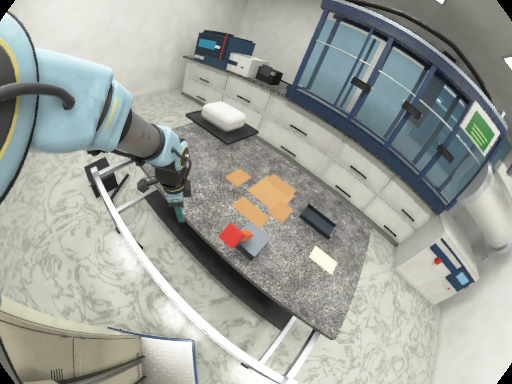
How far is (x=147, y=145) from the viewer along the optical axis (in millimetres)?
219

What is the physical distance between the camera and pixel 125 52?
2082 mm

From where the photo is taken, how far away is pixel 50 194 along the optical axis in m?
1.130

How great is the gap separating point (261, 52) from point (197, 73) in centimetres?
179.2

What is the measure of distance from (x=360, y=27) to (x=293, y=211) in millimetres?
2596

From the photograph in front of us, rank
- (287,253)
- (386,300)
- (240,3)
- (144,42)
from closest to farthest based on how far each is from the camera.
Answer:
(287,253), (386,300), (144,42), (240,3)

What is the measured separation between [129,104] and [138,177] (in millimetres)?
1960

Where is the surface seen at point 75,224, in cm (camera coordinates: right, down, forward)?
(-167.1, 30.1, 111.8)

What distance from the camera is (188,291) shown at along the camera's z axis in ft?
3.894

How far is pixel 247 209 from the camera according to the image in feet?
3.156

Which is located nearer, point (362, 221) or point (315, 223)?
point (315, 223)

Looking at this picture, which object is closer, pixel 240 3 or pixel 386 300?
pixel 386 300

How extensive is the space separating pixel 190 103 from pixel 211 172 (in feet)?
9.696

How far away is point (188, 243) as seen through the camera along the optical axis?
47.91 inches

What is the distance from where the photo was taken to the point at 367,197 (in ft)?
7.402

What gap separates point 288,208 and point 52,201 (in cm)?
234.4

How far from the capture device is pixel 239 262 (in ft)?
2.467

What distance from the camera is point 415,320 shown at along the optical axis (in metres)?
1.373

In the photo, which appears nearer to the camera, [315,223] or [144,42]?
[315,223]

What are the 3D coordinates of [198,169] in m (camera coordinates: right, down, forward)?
(-0.340, -0.133, 1.057)

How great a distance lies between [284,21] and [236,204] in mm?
4435

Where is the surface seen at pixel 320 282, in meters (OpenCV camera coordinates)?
(0.311, 0.436, 0.784)

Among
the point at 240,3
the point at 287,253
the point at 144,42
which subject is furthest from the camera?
the point at 240,3
